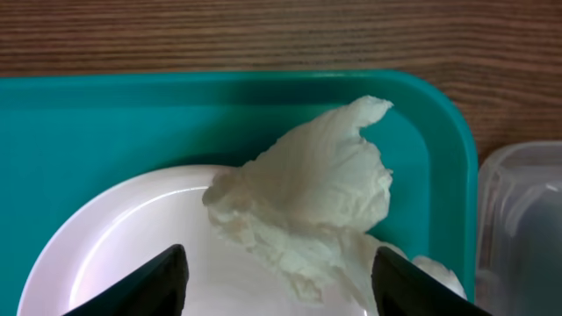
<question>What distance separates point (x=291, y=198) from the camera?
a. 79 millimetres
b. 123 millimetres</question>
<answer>b.</answer>
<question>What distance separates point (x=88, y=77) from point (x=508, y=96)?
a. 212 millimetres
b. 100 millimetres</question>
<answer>a.</answer>
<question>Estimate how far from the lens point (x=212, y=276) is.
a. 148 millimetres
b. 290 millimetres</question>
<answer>a.</answer>
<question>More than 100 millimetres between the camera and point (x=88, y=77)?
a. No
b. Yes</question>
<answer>b.</answer>
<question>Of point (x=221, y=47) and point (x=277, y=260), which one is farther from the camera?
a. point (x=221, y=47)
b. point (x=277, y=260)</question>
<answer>a.</answer>
